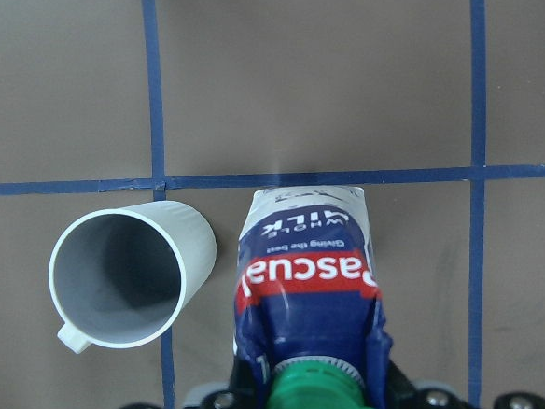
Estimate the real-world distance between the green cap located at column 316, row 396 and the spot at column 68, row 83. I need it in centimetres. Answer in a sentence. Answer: The straight-line distance between the green cap located at column 316, row 396 and the spot at column 68, row 83 is 31.9 centimetres.
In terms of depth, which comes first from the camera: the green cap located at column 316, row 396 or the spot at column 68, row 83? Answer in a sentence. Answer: The green cap located at column 316, row 396 and the spot at column 68, row 83 differ in depth, and the closer of them is the green cap located at column 316, row 396.
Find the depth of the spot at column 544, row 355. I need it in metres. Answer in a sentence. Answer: The range from the camera to the spot at column 544, row 355 is 0.324 metres.
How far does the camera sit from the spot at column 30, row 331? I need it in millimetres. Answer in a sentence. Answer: The depth of the spot at column 30, row 331 is 370 millimetres.
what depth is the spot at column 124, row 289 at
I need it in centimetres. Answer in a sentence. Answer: Along the camera's viewing axis, the spot at column 124, row 289 is 32.4 centimetres out.
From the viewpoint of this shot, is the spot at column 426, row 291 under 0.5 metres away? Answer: yes
